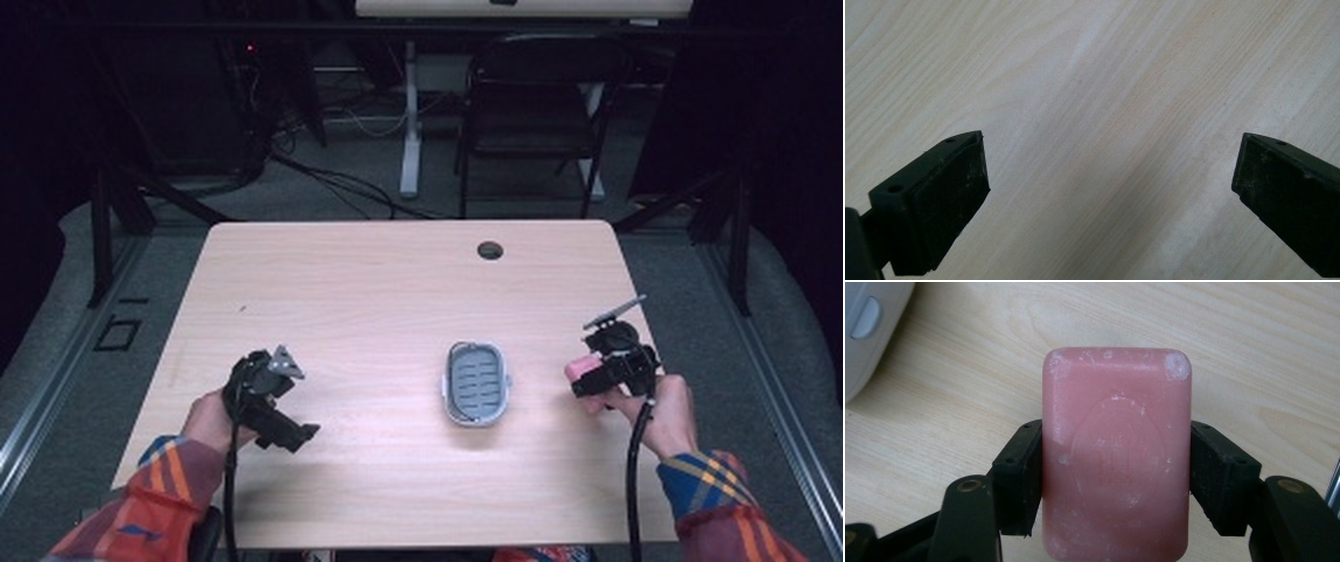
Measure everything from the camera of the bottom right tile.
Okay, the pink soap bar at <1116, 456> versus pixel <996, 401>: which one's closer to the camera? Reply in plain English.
For the pink soap bar at <1116, 456> versus pixel <996, 401>, closer to the camera is the pink soap bar at <1116, 456>.
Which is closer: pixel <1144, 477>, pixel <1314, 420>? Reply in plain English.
Of pixel <1144, 477> and pixel <1314, 420>, nearest the camera position is pixel <1144, 477>.
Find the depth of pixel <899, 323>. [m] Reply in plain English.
Pixel <899, 323> sits 0.159 m from the camera.
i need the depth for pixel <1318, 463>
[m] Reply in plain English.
The camera's distance to pixel <1318, 463> comes out to 0.156 m.
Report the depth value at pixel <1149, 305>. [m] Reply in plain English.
From the lens, pixel <1149, 305> is about 0.160 m away.
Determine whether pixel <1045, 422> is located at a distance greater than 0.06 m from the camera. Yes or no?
yes
